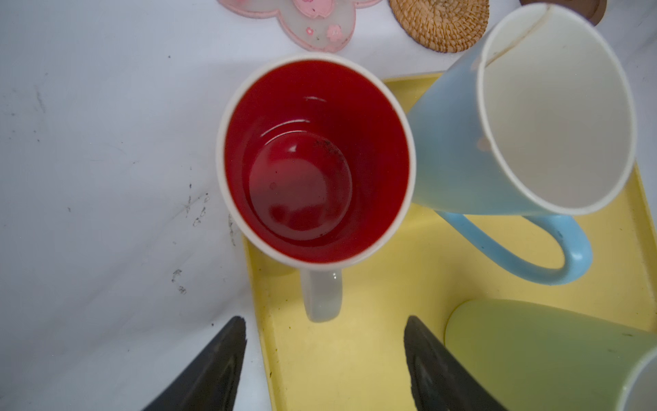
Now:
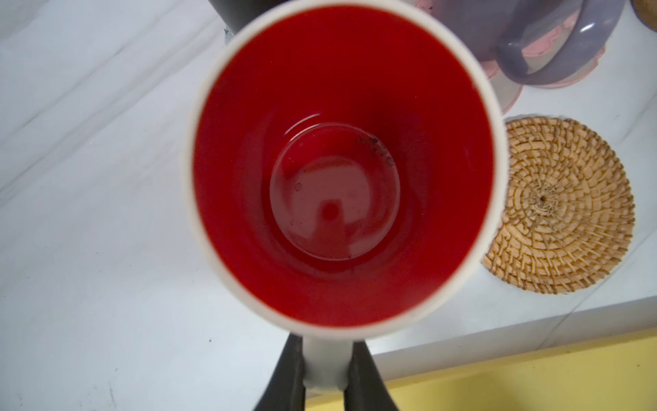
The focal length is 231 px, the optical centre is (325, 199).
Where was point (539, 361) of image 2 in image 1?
hidden
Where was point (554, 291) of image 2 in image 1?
[446, 49]
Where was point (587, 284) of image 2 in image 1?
[464, 47]
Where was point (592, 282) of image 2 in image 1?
[467, 46]
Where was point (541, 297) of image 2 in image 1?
[439, 55]
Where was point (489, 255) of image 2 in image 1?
[407, 18]
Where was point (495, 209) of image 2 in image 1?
moved
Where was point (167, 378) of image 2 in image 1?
[114, 87]
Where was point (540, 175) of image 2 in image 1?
out of view
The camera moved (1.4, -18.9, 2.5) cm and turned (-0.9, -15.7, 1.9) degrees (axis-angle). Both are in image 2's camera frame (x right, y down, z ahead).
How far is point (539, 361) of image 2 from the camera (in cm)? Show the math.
Match in image 1: hidden, so can't triangulate
Depth ≈ 14.0 cm
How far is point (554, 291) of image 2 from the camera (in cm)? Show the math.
Match in image 1: (446, 49)
Lens distortion: small, but non-square pixels can throw off triangulation
Depth ≈ 14.5 cm
